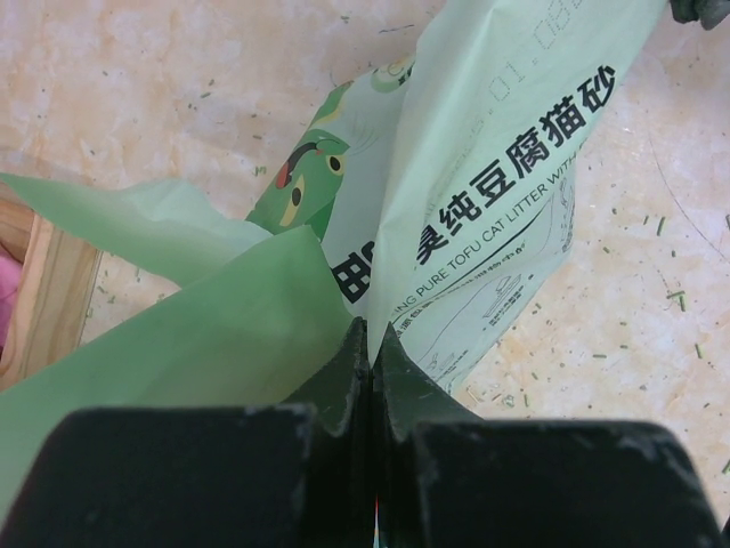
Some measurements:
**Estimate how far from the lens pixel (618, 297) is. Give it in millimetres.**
I'd estimate 300 millimetres.

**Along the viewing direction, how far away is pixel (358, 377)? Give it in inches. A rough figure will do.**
Maybe 4 inches.

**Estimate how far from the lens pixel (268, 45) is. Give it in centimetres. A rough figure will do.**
Around 32 centimetres.

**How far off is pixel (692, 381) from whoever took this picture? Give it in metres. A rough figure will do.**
Its depth is about 0.30 metres.

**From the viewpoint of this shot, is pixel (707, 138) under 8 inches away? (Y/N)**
N

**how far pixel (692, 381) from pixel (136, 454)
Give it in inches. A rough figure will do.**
14 inches or so.

